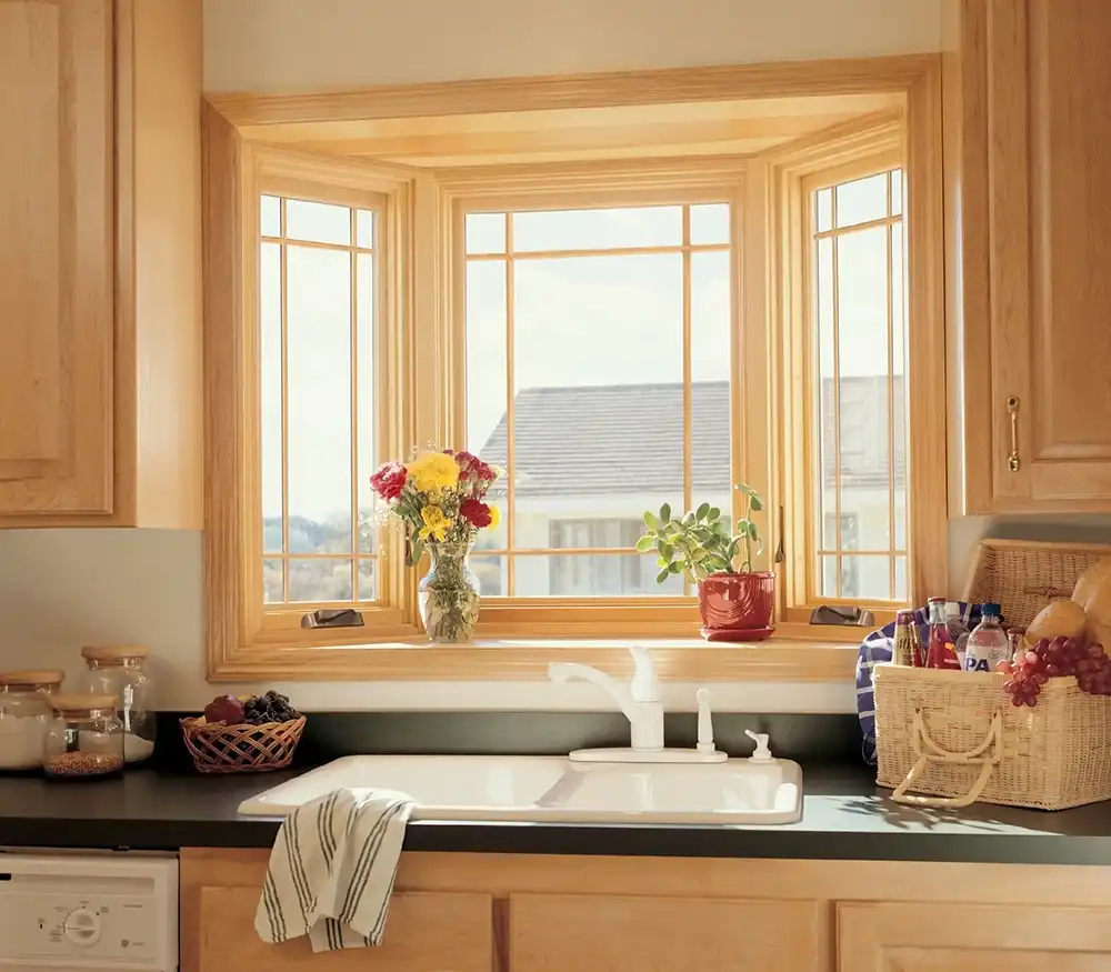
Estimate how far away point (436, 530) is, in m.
2.74
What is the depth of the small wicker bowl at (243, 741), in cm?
244.1
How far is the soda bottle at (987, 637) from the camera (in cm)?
215.0
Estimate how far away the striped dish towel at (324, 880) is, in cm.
192.7
